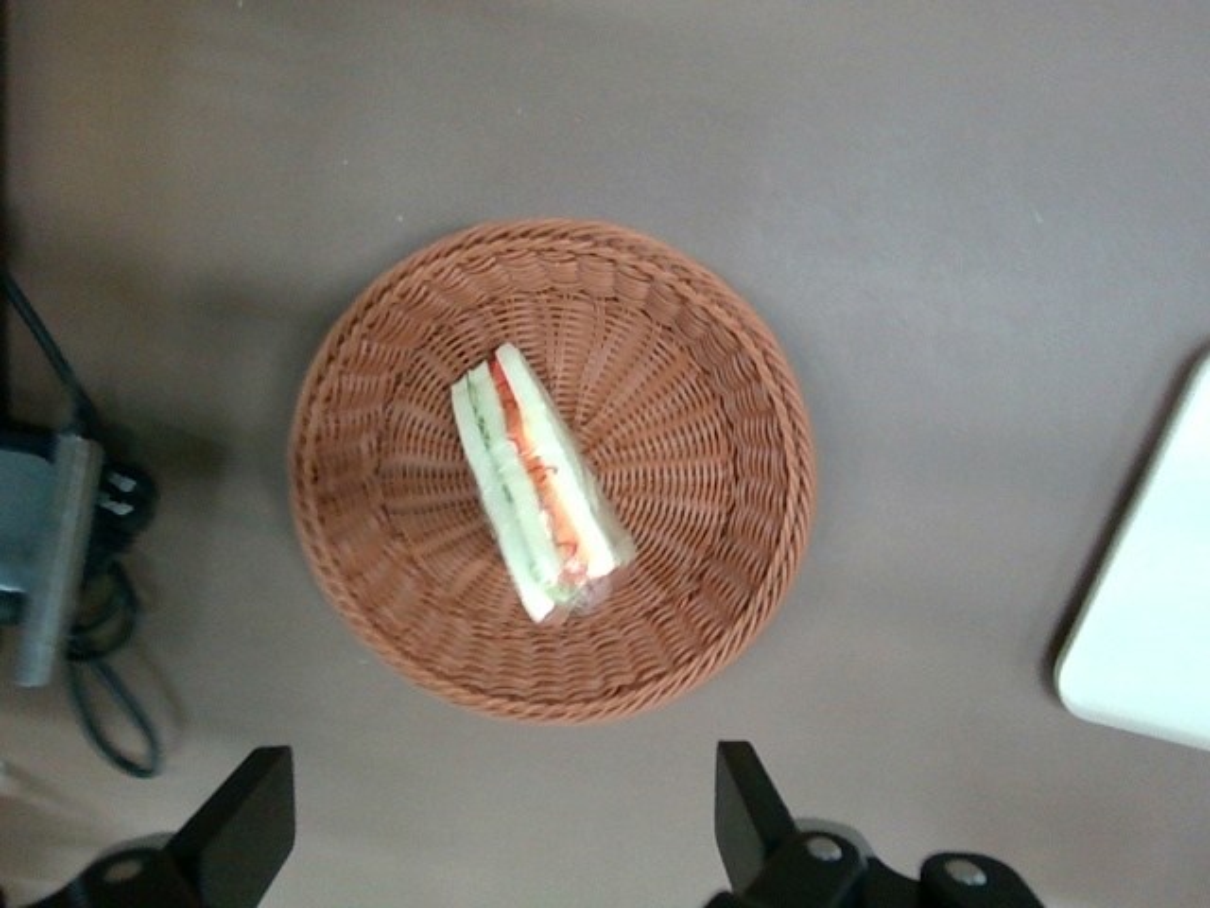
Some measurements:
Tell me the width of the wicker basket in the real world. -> 11 inches
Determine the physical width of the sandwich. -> 2 inches
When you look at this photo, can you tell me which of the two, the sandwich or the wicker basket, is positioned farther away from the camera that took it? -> the wicker basket
